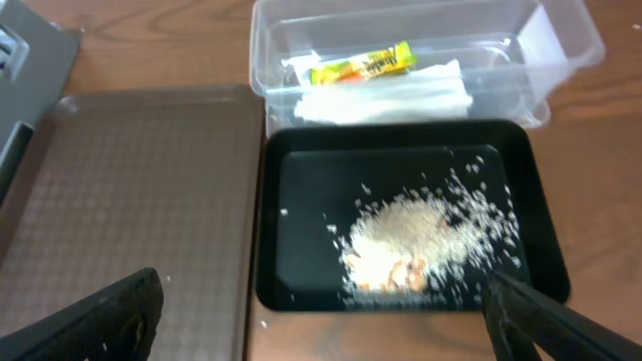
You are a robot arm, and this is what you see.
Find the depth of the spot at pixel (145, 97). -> It's 43 centimeters away.
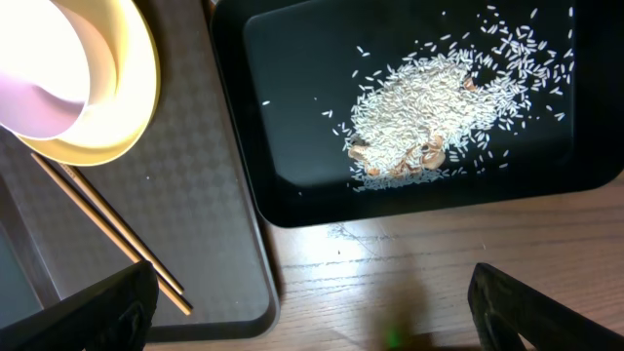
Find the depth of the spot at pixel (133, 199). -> It's 33 centimeters away.
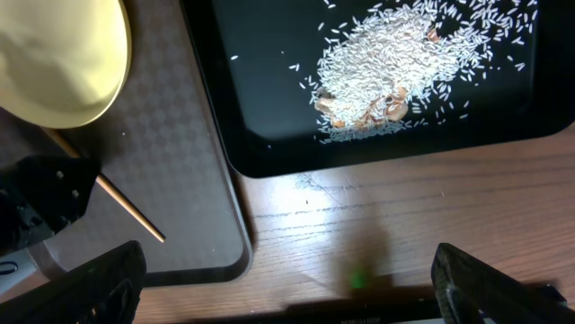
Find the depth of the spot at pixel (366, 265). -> It's 33 centimeters away.
